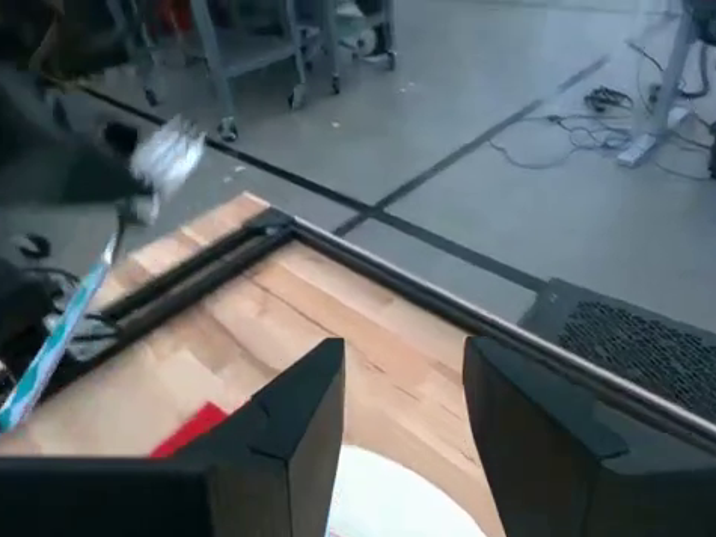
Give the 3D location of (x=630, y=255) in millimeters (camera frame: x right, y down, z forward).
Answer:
(1016, -47, 1816)

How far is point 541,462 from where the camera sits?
70 millimetres

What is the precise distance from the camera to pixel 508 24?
4.172 m

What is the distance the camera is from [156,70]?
3.956 m

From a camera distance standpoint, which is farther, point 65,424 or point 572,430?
point 65,424

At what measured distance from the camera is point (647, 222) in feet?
6.433

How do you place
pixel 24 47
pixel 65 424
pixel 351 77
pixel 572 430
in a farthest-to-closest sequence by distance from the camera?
pixel 351 77 → pixel 65 424 → pixel 24 47 → pixel 572 430

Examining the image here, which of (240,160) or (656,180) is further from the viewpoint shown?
(240,160)

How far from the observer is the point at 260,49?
120.57 inches

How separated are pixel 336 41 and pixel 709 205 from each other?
2.461 metres

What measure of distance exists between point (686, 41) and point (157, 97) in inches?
133.35

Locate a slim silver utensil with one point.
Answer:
(68, 323)

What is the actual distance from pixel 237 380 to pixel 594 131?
2610 millimetres

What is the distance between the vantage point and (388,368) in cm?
53.7

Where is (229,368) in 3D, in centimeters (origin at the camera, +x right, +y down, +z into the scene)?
(-14.7, 11.5, 55.9)

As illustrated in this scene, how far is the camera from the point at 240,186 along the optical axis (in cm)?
253.3

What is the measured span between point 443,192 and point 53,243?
187.7cm

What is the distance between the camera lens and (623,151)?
2361 millimetres
